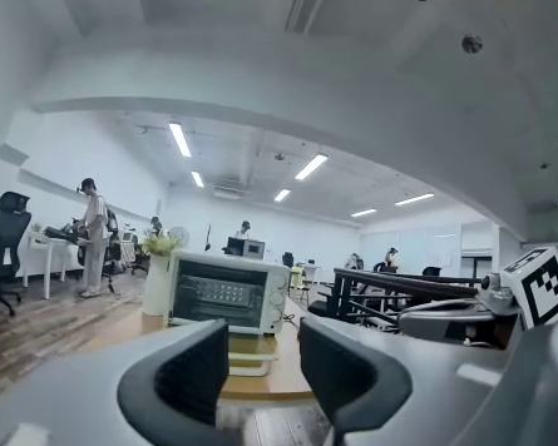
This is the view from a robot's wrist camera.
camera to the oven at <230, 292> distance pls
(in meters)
about 0.641 meters

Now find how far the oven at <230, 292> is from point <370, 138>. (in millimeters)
about 1871 millimeters

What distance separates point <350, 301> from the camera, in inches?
about 53.2 inches

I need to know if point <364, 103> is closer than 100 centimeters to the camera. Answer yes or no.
no

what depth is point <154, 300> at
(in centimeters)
about 59.4 centimeters

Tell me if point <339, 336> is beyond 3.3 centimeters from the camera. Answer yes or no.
yes

